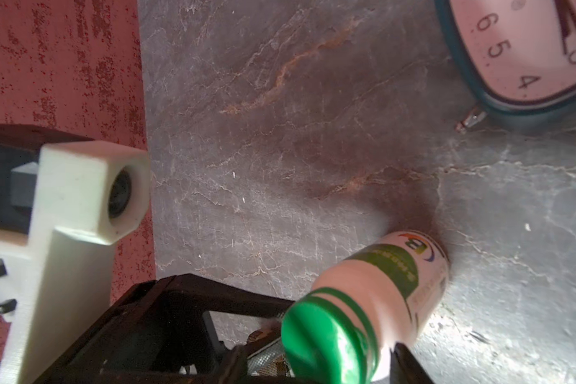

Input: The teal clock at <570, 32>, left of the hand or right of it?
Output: Right
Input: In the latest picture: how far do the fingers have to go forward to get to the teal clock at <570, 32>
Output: 0.049m
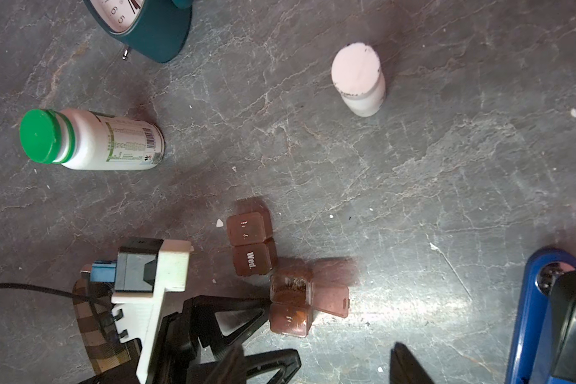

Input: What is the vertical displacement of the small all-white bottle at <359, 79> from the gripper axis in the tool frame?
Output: Up by 0.071m
